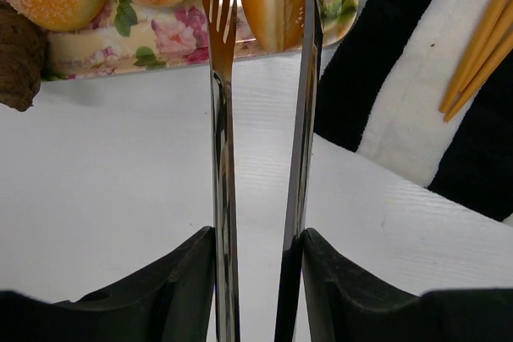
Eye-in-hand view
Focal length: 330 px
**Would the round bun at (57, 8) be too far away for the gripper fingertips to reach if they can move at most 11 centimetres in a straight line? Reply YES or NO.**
YES

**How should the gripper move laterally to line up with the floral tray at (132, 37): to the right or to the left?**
left

